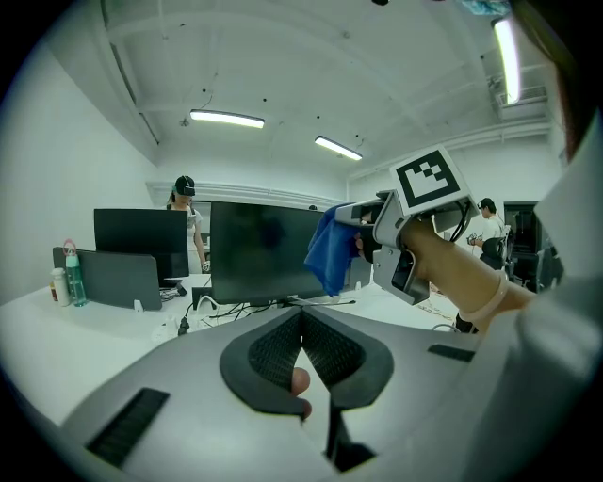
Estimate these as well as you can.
1. Out of the spot at <396, 142> and the spot at <432, 241>, which is closer in? Answer in a sentence.
Between the spot at <432, 241> and the spot at <396, 142>, the nearer to the camera turns out to be the spot at <432, 241>.
2. please estimate depth for the spot at <336, 170>
Answer in a sentence.
Looking through the camera, the spot at <336, 170> is about 3883 mm away.
3. From the camera's point of view, which is nearer: the spot at <220, 136> or the spot at <233, 254>? Answer in a sentence.
The nearer to the camera, of the spot at <220, 136> and the spot at <233, 254>, is the spot at <233, 254>.
4. Distance of the spot at <250, 272> from the lens? Answer in a sentence.
Seen from the camera, the spot at <250, 272> lies at a depth of 481 mm.
5. Find the depth of the spot at <231, 225>. Answer in a sentence.
The spot at <231, 225> has a depth from the camera of 441 mm.
6. Estimate, in the real 3D scene, the distance from the spot at <250, 272> to the spot at <233, 254>. Answer in a sentence.
From the spot at <250, 272> to the spot at <233, 254> it is 87 mm.
